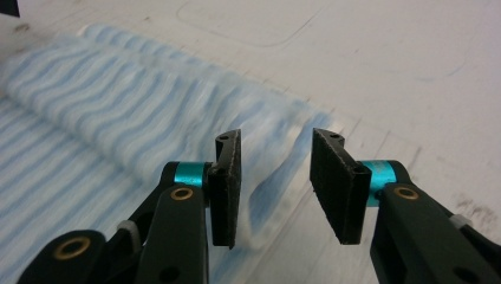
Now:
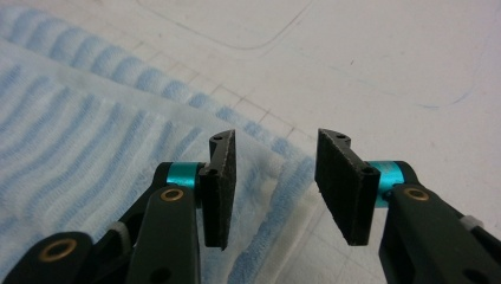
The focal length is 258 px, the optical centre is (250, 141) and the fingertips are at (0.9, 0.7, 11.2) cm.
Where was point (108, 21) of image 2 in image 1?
[156, 33]
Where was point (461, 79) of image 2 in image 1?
[454, 58]
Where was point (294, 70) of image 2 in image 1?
[308, 59]
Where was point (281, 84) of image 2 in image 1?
[297, 69]
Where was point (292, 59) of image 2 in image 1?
[306, 51]
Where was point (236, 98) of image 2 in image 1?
[261, 81]
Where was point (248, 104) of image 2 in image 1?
[271, 84]
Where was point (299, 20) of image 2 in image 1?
[311, 23]
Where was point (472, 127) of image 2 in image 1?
[465, 92]
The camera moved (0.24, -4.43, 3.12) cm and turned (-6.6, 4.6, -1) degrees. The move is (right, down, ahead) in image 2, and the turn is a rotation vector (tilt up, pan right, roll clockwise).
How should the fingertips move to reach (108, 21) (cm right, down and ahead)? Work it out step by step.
In image 1: (156, 33)
Lens distortion: small
Corrected for the turn = (156, 33) rotated by (6.6, -4.6, 1) degrees = (128, -10)
Shift in y = -10 - 21 = -31 px
Pixels from centre = -10 - 141 = -151 px
Depth = (focal length * move down - pixels from centre * move ahead) / shift = (258 * (-4.43) - (-151) * 3.12) / (-31) = (-1142.94 - (-471.12)) / (-31) = -671.82 / (-31) = 21.7 cm
Right of the camera = (x - centre x) * depth / focal length = (108 - 250) * 21.7 / 258 = -11.9 cm
Down from the camera = (y - centre y) * depth / focal length = (21 - 141) * 21.7 / 258 = -10.1 cm
From the fingertips = (right, down, depth) - fingertips = (-11.9, -10.1, 21.7) - (0.9, 0.7, 11.2) = (-12.8, -10.8, 10.5) cm
Is that point where the fingertips would close? no
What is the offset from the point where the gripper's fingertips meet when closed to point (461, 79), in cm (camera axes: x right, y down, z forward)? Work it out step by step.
In image 1: (454, 58)
Lens distortion: small
Corrected for the turn = (454, 58) rotated by (6.6, -4.6, 1) degrees = (432, 33)
Shift in y = 33 - 79 = -46 px
Pixels from centre = 33 - 141 = -108 px
Depth = (focal length * move down - pixels from centre * move ahead) / shift = (258 * (-4.43) - (-108) * 3.12) / (-46) = (-1142.94 - (-336.96)) / (-46) = -805.98 / (-46) = 17.5 cm
Right of the camera ~ 14.5 cm
Down from the camera ~ -4.2 cm
From the fingertips = (right, down, depth) - fingertips = (14.5, -4.2, 17.5) - (0.9, 0.7, 11.2) = (13.6, -4.9, 6.3) cm
Is that point where the fingertips would close? no
